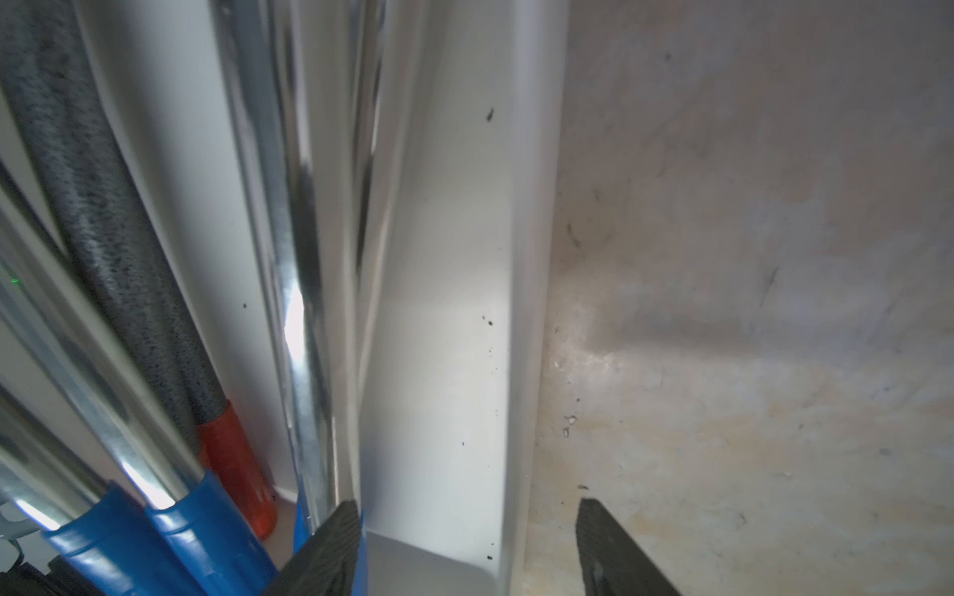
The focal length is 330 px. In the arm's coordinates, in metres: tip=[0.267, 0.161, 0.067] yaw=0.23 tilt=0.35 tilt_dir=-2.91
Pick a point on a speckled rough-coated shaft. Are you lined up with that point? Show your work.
Speckled rough-coated shaft: at (117, 255)
Spot straight below the gripper: (517, 382)
Error right in the image ≈ -0.157 m
Error up in the image ≈ 0.047 m
Image right, in the arm's axes = (cos(yaw), sin(yaw)) = (cos(0.23), sin(0.23)) = (0.974, 0.228)
Image up, in the arm's axes = (-sin(yaw), cos(yaw)) = (-0.228, 0.974)
Move = error right · image right + error up · image up = -0.157 · (0.974, 0.228) + 0.047 · (-0.228, 0.974) = (-0.164, 0.010) m
Target = tip + move = (0.267, 0.161) + (-0.164, 0.010) = (0.103, 0.171) m
Length of the move = √((-0.164)² + 0.010²) = 0.164 m
Lined up (within 0.02 m)? 0.164 ≥ 0.02, so no
